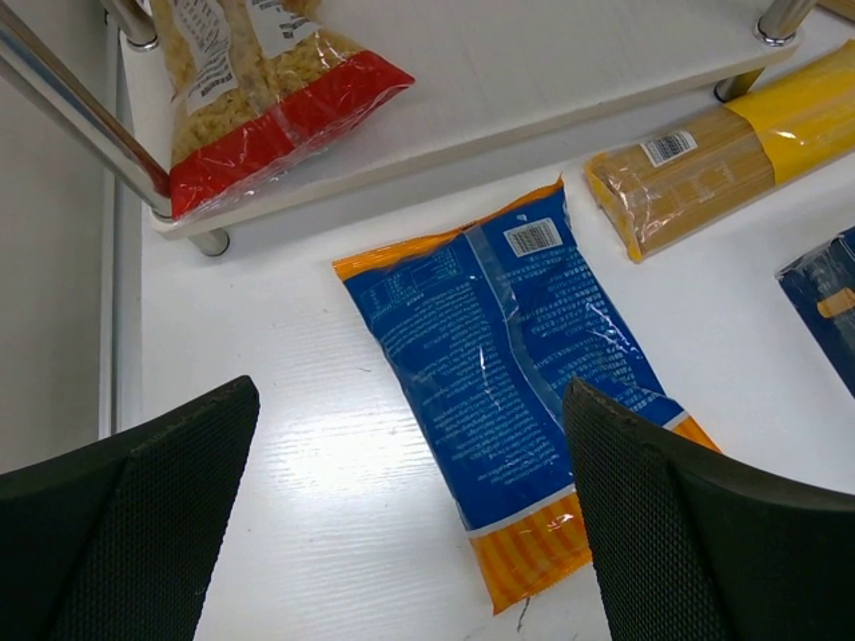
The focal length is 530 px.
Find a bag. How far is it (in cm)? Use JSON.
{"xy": [485, 313], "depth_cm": 34.3}
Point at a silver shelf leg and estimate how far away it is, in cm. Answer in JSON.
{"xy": [776, 30], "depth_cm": 37.8}
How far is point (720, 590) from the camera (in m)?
0.067
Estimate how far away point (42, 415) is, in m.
0.381
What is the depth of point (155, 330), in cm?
41.8
